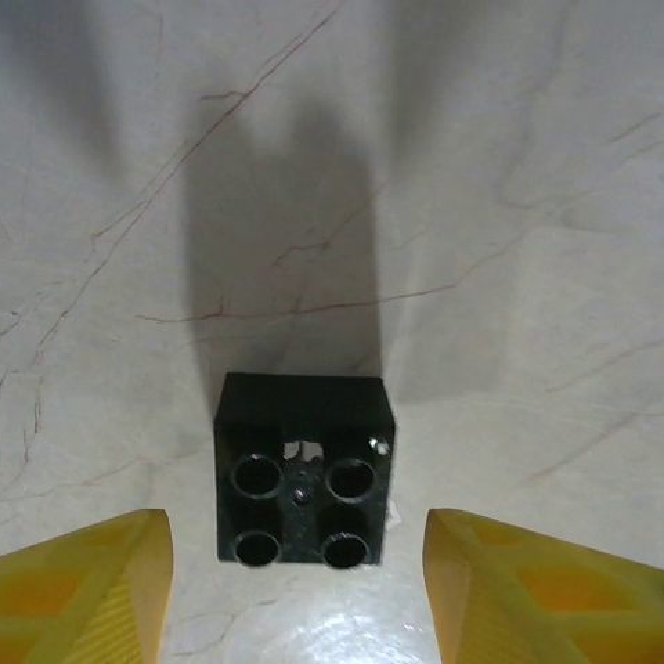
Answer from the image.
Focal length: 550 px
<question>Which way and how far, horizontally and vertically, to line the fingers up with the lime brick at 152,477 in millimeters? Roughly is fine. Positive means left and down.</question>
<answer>Not in this picture.</answer>
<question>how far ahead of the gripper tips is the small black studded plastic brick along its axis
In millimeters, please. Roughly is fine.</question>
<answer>8</answer>
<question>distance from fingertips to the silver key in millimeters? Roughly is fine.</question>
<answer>Not found.</answer>
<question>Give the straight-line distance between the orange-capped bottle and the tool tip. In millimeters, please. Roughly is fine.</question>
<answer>Orange-capped bottle not visible.</answer>
